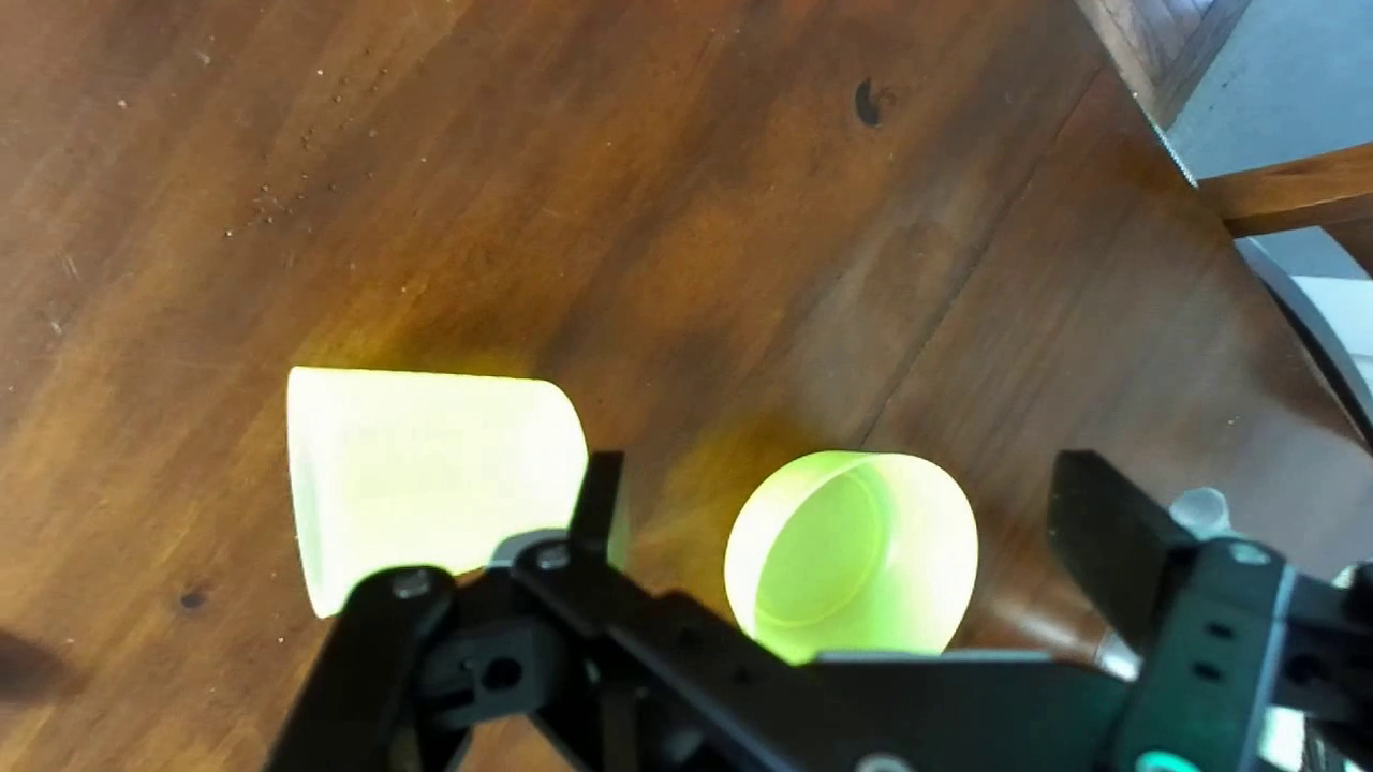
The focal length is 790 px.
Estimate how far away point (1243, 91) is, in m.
1.616
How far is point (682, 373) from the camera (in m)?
0.332
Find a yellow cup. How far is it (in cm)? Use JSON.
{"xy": [851, 553], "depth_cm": 39.2}
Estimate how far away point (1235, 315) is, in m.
0.484
